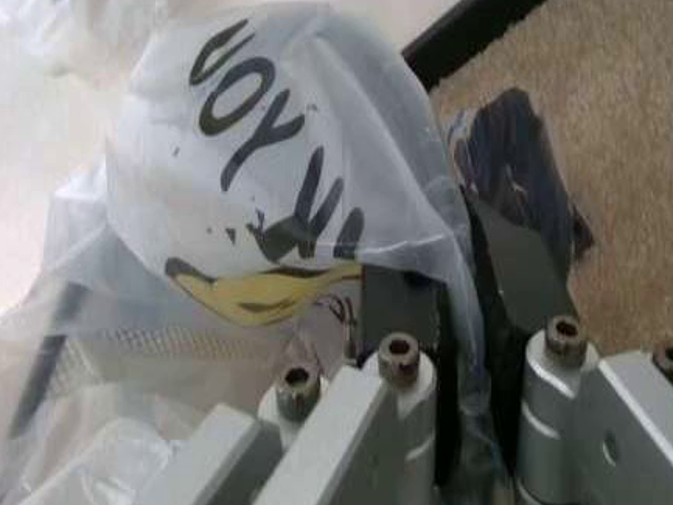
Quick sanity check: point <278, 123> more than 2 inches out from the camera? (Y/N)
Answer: Y
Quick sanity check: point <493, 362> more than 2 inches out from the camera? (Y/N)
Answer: Y
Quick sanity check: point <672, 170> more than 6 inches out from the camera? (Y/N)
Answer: Y
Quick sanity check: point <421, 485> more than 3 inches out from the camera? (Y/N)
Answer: Y
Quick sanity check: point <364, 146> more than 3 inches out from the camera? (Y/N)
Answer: Y
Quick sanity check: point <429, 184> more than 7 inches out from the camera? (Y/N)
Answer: N
